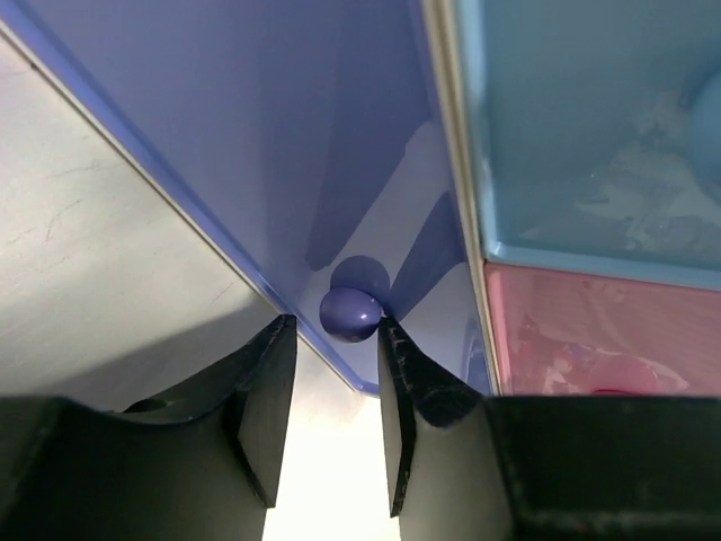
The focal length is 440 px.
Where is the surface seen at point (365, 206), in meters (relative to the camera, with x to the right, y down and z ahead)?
(0.003, -0.015, 0.101)

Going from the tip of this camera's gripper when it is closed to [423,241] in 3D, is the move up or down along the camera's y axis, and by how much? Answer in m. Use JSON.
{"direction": "up", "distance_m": 0.025}

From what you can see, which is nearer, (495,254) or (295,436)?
(495,254)

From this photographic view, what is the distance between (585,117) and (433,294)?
0.222 ft

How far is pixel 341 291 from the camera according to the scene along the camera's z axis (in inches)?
5.54

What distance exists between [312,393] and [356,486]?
3.90 inches

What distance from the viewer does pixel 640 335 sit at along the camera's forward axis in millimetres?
105

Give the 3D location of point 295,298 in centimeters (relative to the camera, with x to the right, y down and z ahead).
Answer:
(-2.1, 0.9, 16.3)

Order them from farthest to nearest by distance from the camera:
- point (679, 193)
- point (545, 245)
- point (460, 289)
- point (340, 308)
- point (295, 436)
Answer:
1. point (295, 436)
2. point (340, 308)
3. point (460, 289)
4. point (545, 245)
5. point (679, 193)

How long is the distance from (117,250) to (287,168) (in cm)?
4.7

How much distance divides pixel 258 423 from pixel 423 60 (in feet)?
0.25

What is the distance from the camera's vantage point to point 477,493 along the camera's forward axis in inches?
1.73

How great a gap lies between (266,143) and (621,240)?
73mm

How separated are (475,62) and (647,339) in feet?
0.27

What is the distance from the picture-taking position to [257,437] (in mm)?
95

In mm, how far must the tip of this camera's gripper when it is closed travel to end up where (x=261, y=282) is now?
31

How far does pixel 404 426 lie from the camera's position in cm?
7.6

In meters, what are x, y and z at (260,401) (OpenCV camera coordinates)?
(-0.020, 0.028, 0.098)

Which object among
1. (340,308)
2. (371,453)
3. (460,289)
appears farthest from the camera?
(371,453)

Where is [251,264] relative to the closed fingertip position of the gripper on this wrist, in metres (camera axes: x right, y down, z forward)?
(-0.029, -0.020, 0.000)

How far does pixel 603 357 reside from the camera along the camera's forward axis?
0.12m

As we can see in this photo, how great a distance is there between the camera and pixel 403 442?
0.08m

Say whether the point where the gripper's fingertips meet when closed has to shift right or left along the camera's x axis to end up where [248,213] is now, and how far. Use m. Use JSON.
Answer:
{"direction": "left", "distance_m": 0.023}

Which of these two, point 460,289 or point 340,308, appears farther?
point 340,308

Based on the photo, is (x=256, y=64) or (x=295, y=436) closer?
(x=256, y=64)

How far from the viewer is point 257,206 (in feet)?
0.39

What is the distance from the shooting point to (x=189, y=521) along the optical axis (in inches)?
2.56
